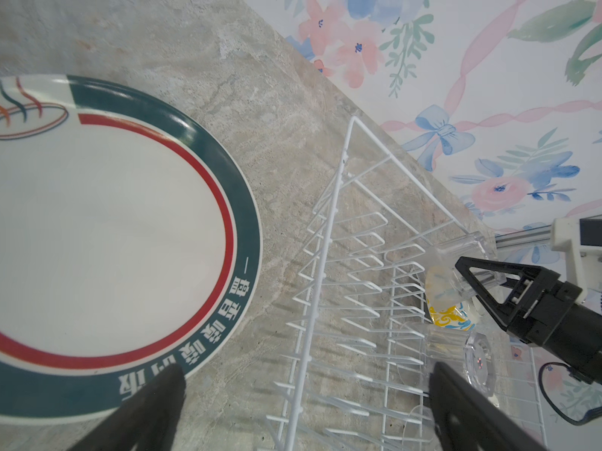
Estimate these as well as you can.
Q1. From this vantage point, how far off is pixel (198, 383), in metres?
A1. 0.216 metres

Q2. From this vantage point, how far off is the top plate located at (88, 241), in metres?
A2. 0.182 metres

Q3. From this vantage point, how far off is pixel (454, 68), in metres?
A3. 0.404 metres

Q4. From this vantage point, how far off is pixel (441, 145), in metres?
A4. 0.536 metres

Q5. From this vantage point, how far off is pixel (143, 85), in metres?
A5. 0.250 metres

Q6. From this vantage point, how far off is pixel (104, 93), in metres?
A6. 0.185 metres

